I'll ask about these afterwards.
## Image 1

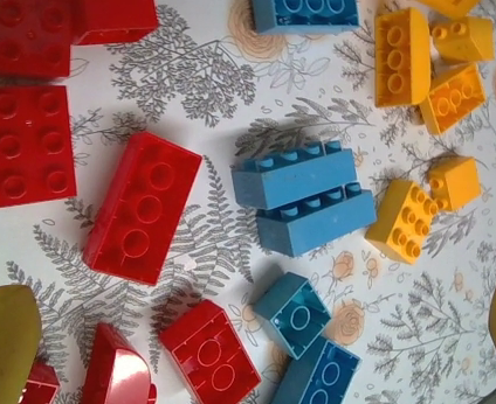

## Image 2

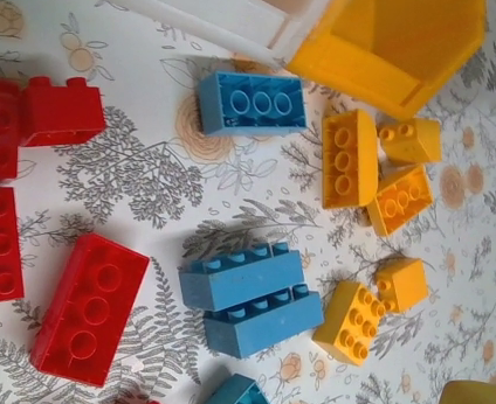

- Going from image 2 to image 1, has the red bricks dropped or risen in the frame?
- risen
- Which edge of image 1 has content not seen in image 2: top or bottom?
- bottom
